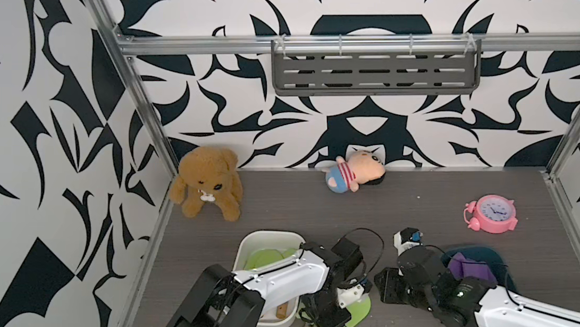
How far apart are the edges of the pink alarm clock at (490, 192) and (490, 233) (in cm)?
11.1
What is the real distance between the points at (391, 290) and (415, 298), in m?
0.064
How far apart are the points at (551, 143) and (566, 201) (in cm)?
18.4
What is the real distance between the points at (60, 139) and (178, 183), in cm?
26.1
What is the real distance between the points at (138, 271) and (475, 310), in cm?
89.1
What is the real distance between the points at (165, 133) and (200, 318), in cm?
83.3
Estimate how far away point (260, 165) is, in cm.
125.8
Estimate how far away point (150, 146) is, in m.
1.140
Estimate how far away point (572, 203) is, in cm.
120.3
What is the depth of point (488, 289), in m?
0.605
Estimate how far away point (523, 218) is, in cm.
111.5
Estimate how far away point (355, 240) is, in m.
0.797
